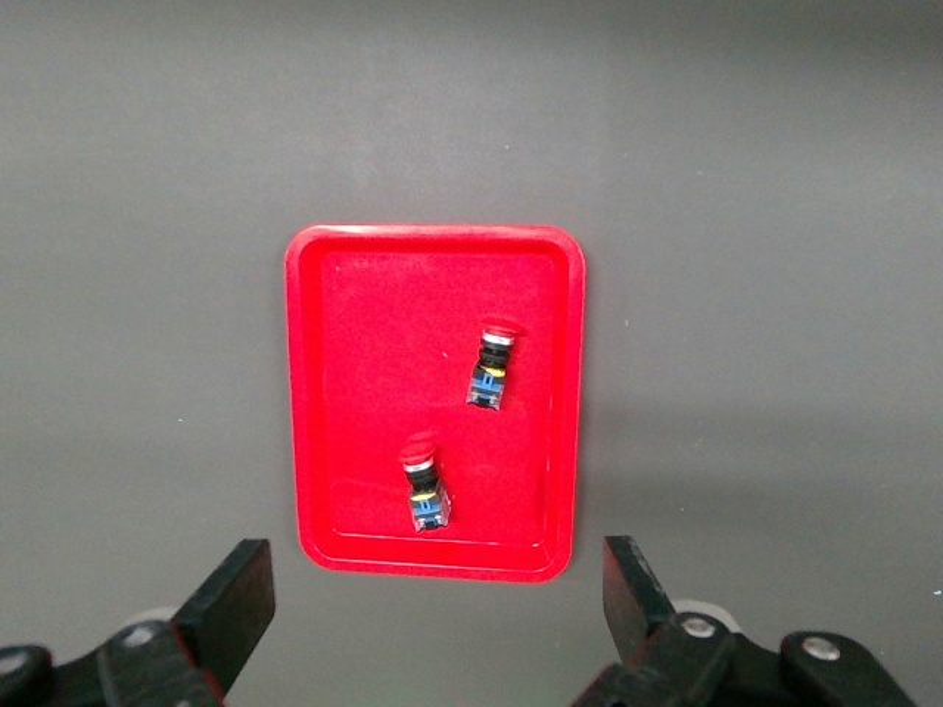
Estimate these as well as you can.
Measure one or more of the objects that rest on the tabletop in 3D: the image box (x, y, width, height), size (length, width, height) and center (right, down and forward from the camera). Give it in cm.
1. red plastic tray: [286, 225, 299, 357]; [33.1, 26.6, 2.5]; [-3.5, 5.0, 53.8] cm

